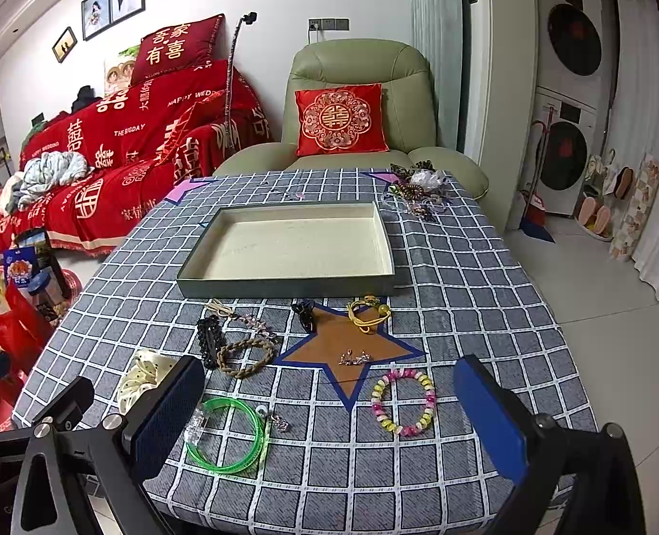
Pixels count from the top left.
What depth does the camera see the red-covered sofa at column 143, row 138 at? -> 1.515 m.
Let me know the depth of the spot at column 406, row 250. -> 0.450 m.
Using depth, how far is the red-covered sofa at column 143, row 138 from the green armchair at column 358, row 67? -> 1.396 m.
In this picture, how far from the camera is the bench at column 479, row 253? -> 0.443 m.
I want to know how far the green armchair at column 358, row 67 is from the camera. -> 1.242 m.
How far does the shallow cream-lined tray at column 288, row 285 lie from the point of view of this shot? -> 0.363 m.
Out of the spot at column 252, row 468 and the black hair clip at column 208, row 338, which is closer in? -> The spot at column 252, row 468.
